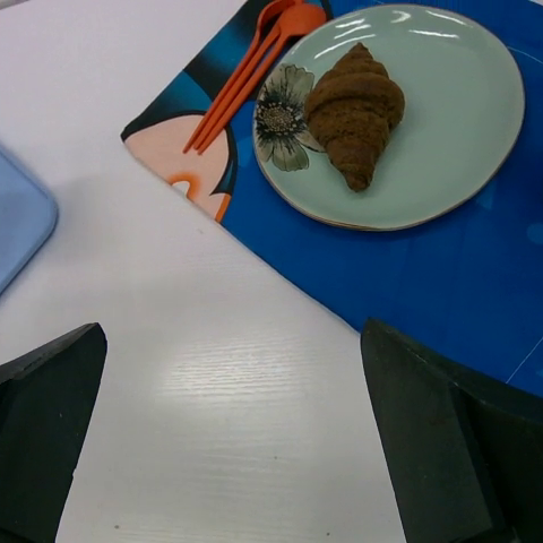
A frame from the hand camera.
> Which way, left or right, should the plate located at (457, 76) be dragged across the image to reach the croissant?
left
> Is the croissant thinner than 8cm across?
yes
